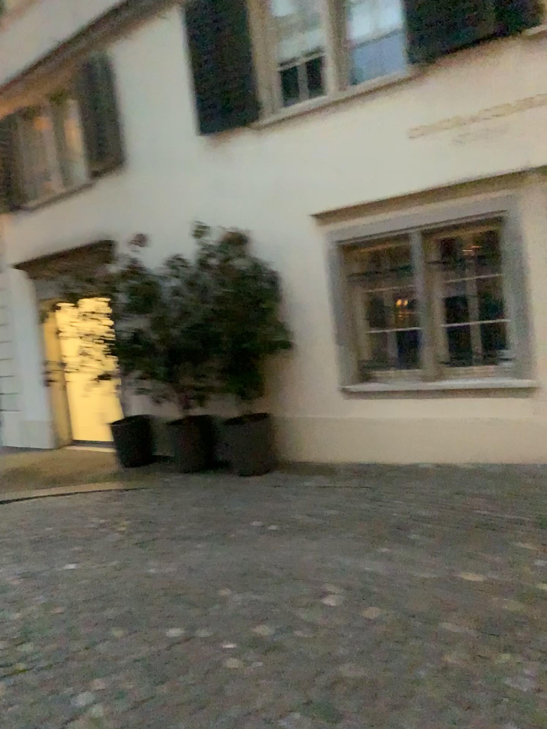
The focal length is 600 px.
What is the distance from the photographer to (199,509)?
15.8 feet

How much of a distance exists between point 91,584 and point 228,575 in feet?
2.79

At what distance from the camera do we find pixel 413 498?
4.48 meters

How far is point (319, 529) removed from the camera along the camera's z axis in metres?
4.03

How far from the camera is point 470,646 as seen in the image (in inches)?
96.3

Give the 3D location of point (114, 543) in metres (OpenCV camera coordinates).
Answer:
(-1.12, 1.32, 4.27)

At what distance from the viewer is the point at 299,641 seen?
266cm

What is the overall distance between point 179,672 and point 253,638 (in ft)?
1.22

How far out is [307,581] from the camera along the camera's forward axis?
128 inches

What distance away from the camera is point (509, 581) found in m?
2.98

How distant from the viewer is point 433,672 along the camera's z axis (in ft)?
7.58

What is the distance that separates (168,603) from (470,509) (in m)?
2.09

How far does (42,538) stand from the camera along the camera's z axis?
461cm

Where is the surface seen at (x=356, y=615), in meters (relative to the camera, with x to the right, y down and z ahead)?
(0.39, 1.21, 2.82)

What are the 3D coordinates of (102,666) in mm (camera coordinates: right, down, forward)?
(-745, 1361, 2654)
